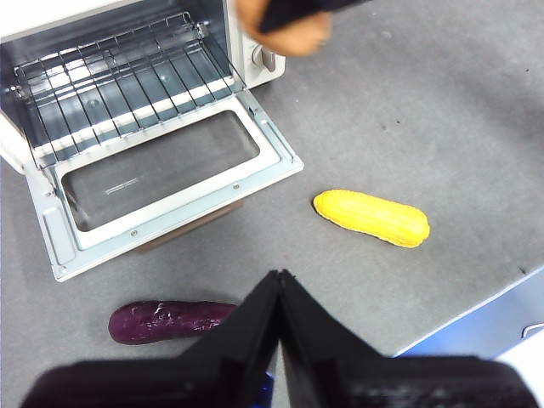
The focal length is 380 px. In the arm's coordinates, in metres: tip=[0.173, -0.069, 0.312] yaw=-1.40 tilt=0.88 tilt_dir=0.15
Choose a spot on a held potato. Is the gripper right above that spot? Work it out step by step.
Held potato: at (289, 28)
Where the gripper would land: (275, 386)
Offset right in the picture: about 0.008 m
Offset up in the picture: about 0.183 m
Picture right, in the arm's axes = (cos(yaw), sin(yaw)) = (cos(-1.40), sin(-1.40)) = (0.170, -0.985)
Picture up, in the arm's axes = (-sin(yaw), cos(yaw)) = (0.985, 0.170)
Move = offset right * picture right + offset up * picture up = 0.008 * (0.170, -0.985) + 0.183 * (0.985, 0.170) = (0.182, 0.023) m
Goal = tip + move = (0.173, -0.069) + (0.182, 0.023) = (0.355, -0.046) m
Distance to move = sqrt(0.182^2 + 0.023^2) = 0.183 m
Lined up (within 0.02 m)? 0.183 >= 0.02, so no
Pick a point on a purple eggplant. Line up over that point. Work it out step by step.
Purple eggplant: at (166, 321)
Where the gripper would land: (275, 386)
Offset right in the picture: about -0.107 m
Offset up in the picture: about 0.055 m
Picture right, in the arm's axes = (cos(yaw), sin(yaw)) = (cos(-1.40), sin(-1.40)) = (0.170, -0.985)
Picture up, in the arm's axes = (-sin(yaw), cos(yaw)) = (0.985, 0.170)
Move = offset right * picture right + offset up * picture up = -0.107 * (0.170, -0.985) + 0.055 * (0.985, 0.170) = (0.036, 0.115) m
Goal = tip + move = (0.173, -0.069) + (0.036, 0.115) = (0.209, 0.046) m
Distance to move = sqrt(0.036^2 + 0.115^2) = 0.121 m
Lined up to begin with (within 0.02 m)? 0.121 >= 0.02, so no
